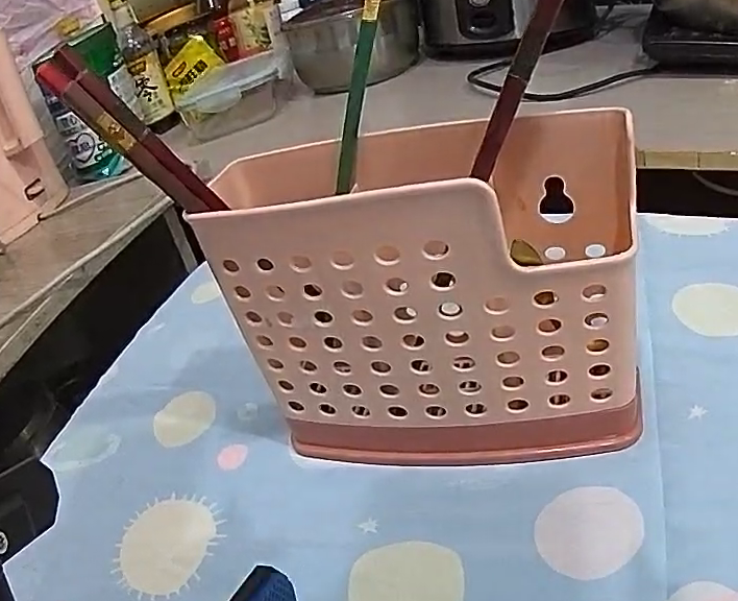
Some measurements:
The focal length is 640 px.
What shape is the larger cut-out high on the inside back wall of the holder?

Like a keyhole

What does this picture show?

It shows a pink holder with holes in its sides, holding chopsticks, on a patterned blue cloth in a kitchen.

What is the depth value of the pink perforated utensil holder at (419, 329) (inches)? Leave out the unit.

10.5

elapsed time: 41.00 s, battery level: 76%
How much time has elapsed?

41.00 s

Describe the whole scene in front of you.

A pink perforated holder with several chopsticks in it stands on a light blue tablecloth with pale spots. Behind it is a kitchen counter with bottles, packets, a clear container, a metal pot and a dark appliance with a black cord. Dark parts, one of them with a blue tip, reach in at the left and bottom edges of your view.

